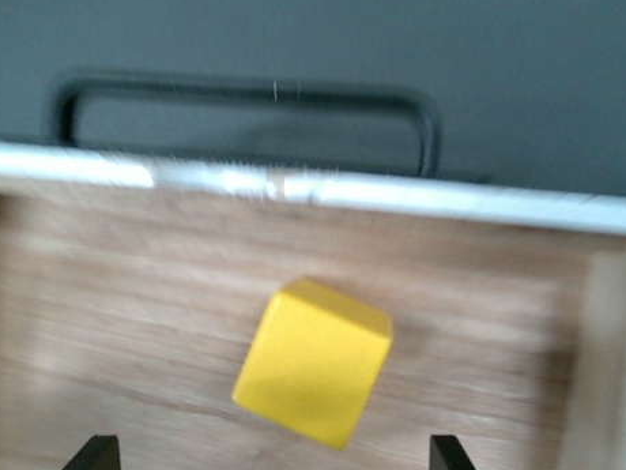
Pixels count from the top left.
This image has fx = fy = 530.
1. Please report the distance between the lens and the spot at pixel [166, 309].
0.248 meters
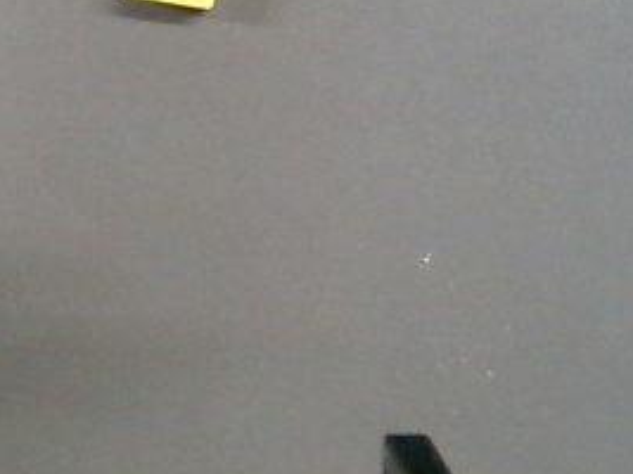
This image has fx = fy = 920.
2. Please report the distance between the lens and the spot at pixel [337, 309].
0.602 meters
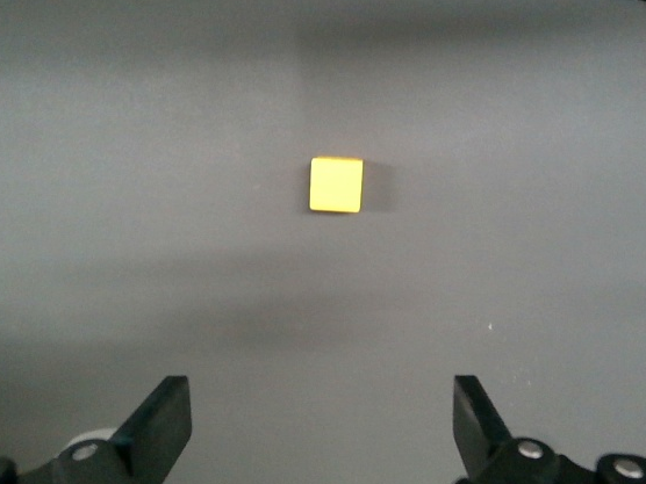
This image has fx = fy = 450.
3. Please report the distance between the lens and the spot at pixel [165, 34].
0.471 meters
